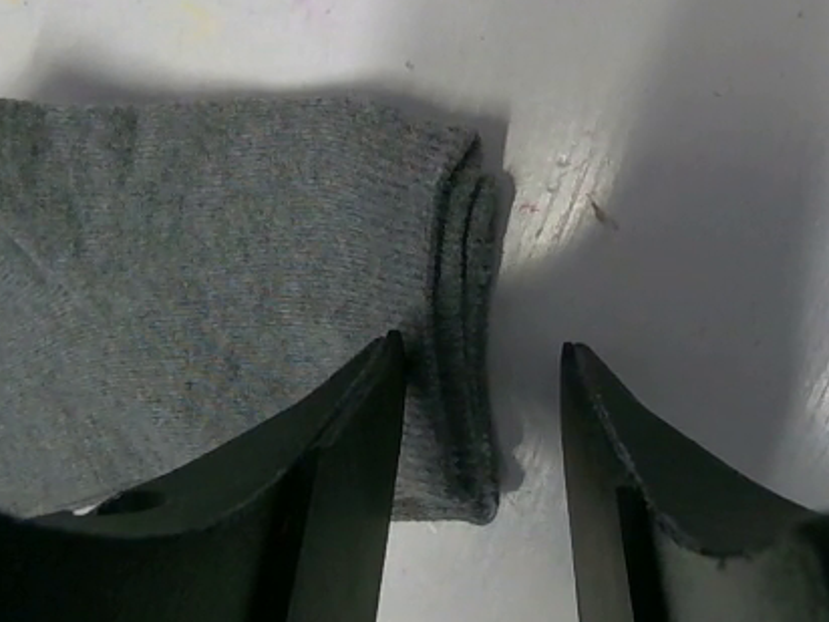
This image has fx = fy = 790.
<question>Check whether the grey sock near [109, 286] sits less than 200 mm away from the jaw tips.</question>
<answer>Yes.</answer>
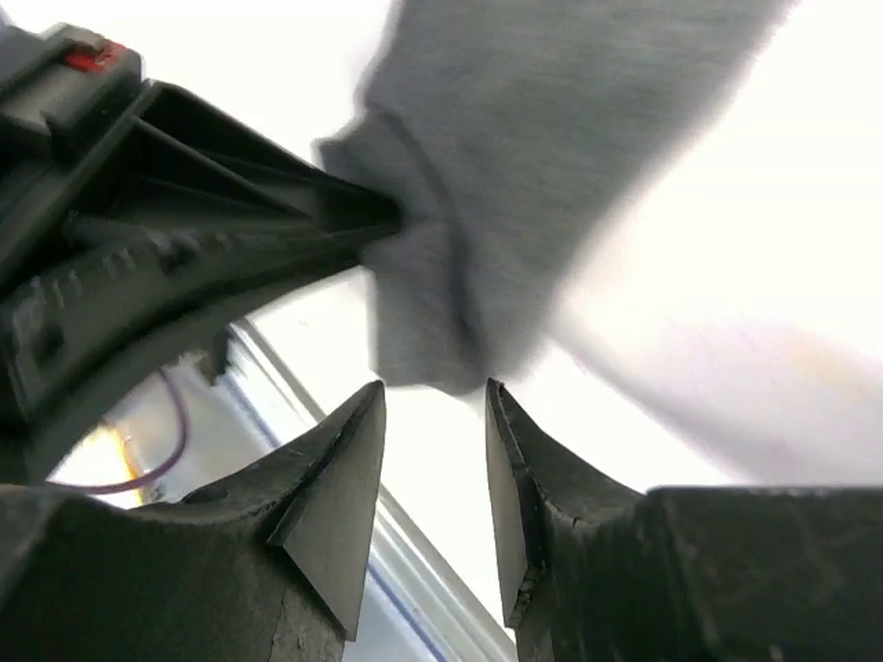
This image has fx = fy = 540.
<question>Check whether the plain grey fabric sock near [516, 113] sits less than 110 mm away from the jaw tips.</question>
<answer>Yes.</answer>
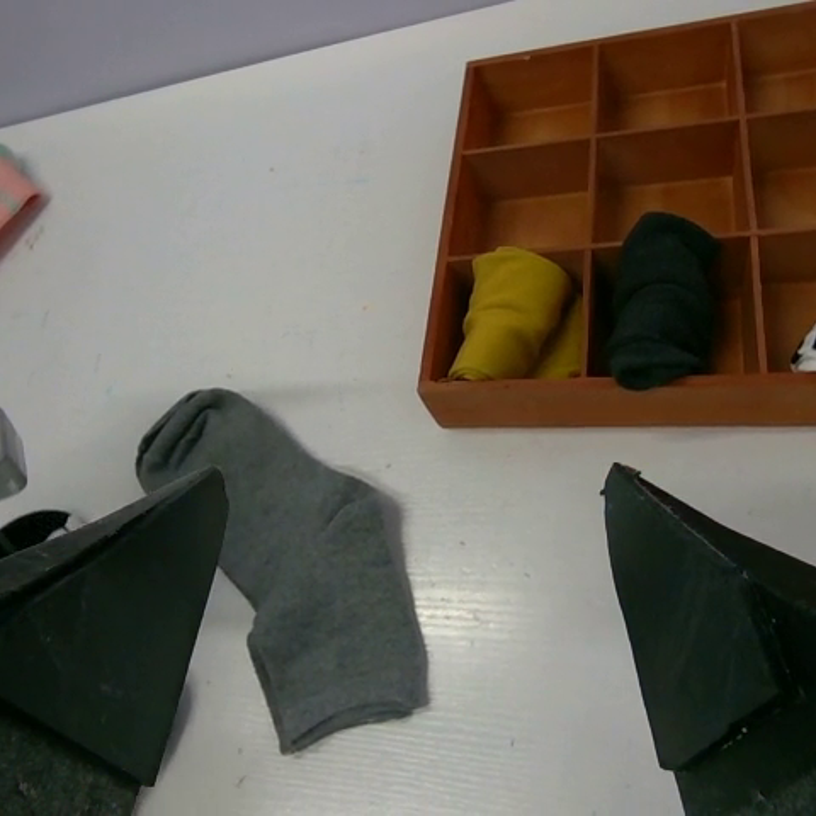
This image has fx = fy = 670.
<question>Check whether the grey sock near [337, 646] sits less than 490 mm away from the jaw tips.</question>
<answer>Yes.</answer>
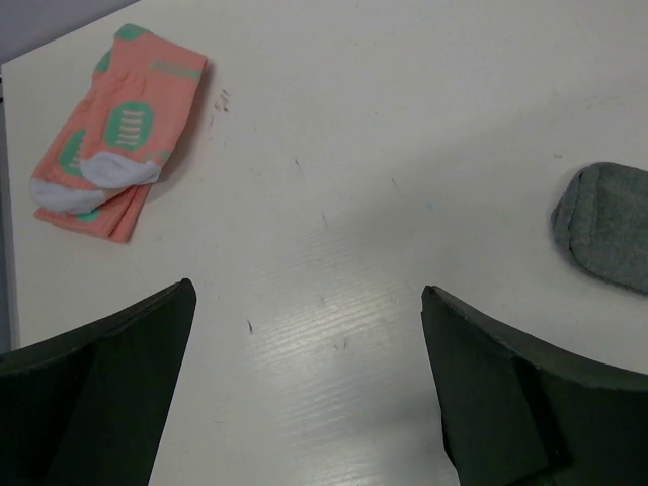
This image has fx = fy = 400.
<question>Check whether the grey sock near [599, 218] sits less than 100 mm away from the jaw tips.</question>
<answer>No.</answer>
